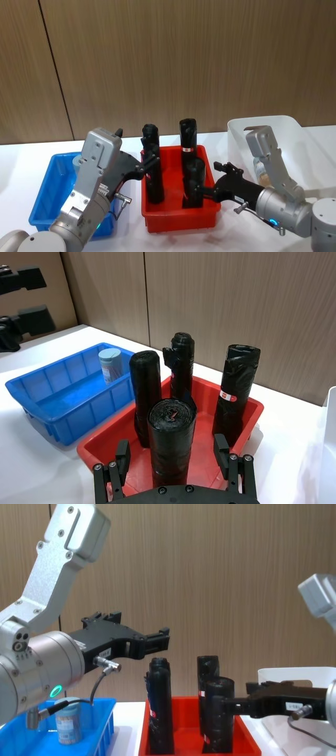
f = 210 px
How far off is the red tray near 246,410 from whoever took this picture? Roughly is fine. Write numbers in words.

Thirty-five centimetres.

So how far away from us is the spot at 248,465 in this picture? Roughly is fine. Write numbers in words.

Thirteen centimetres.

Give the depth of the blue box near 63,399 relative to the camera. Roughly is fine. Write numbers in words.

Forty-five centimetres.

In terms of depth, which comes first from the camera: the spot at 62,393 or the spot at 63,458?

The spot at 63,458.

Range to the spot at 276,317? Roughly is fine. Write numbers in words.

Forty-one centimetres.

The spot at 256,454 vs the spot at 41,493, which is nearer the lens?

The spot at 41,493.

